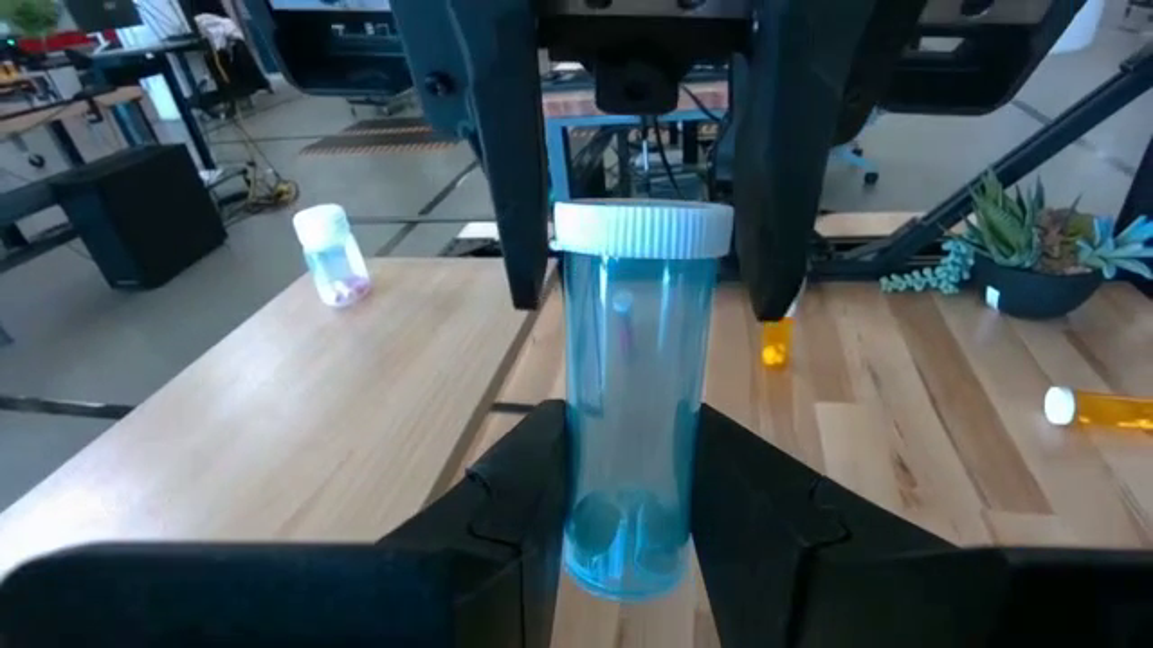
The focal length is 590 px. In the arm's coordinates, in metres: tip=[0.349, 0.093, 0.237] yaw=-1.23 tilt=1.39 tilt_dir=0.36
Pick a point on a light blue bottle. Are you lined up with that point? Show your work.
Light blue bottle: pixel (622, 396)
Where the gripper would land, going straight down: (634, 430)
Offset right in the picture ≈ -0.001 m
Offset up in the picture ≈ -0.011 m, after correcting for the viewing angle (in raw pixels, the point is above the landing spot)
Picture right, in the arm's axes = (cos(yaw), sin(yaw)) = (cos(-1.23), sin(-1.23)) = (0.334, -0.942)
Picture up, in the arm's axes = (-sin(yaw), cos(yaw)) = (0.942, 0.334)
Move = offset right × picture right + offset up × picture up = -0.001 × (0.334, -0.942) + (-0.011) × (0.942, 0.334) = (-0.011, -0.003) m
New position = tip + move = (0.349, 0.093) + (-0.011, -0.003) = (0.338, 0.090) m
Distance to move = √((-0.011)² + (-0.003)²) = 0.011 m
Lined up (within 0.02 m)? 0.011 < 0.02, so yes
